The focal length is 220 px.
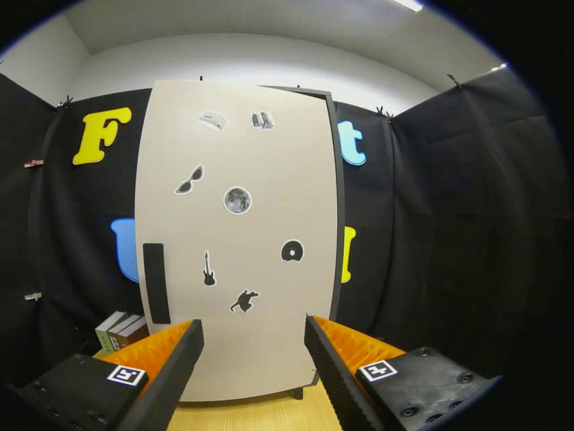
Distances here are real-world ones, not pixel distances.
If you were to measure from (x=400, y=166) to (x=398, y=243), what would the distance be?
541mm

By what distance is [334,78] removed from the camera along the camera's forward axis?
4.016 ft

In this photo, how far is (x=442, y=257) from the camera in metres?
0.913

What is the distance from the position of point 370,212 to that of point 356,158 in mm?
365

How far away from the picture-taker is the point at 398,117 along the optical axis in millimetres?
1225

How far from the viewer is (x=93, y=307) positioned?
0.559 meters

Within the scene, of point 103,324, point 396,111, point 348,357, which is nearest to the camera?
point 348,357

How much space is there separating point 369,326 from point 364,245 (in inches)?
25.23

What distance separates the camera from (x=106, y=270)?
611 millimetres

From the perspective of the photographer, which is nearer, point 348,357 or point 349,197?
point 348,357

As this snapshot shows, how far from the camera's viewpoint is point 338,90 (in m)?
1.234

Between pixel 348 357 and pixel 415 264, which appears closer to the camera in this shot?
pixel 348 357

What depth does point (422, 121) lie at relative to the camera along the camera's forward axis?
3.271 ft

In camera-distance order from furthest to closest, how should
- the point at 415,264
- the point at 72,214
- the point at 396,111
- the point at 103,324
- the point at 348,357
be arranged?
1. the point at 396,111
2. the point at 415,264
3. the point at 72,214
4. the point at 103,324
5. the point at 348,357

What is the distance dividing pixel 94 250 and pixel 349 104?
1.636 metres

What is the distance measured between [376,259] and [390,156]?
0.747 m

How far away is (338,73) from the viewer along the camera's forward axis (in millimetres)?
1233

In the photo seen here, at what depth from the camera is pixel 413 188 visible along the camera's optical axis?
3.808 ft

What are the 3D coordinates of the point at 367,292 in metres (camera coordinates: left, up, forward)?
(-0.502, -0.517, 1.218)

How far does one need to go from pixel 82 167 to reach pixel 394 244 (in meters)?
1.656

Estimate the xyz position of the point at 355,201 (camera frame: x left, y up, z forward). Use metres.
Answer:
(-0.386, 0.089, 1.209)

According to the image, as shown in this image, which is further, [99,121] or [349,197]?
[349,197]

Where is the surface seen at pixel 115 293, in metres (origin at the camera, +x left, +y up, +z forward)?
(0.634, -0.334, 0.607)
